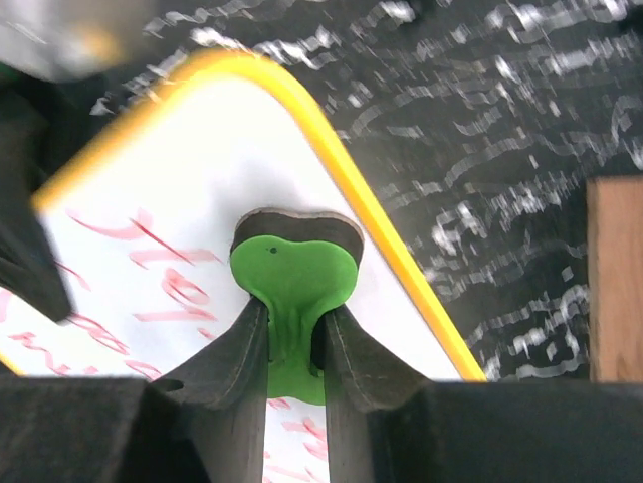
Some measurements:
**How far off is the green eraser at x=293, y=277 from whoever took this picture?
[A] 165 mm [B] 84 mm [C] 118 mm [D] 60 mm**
[C] 118 mm

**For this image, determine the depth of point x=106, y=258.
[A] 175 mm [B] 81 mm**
[A] 175 mm

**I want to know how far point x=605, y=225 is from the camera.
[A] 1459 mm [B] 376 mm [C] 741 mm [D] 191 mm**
[B] 376 mm

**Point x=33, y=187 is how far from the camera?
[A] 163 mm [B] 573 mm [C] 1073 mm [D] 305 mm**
[A] 163 mm

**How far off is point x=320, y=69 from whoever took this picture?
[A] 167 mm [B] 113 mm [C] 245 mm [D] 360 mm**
[D] 360 mm

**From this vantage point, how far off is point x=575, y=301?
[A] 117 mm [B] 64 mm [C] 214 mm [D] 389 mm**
[D] 389 mm

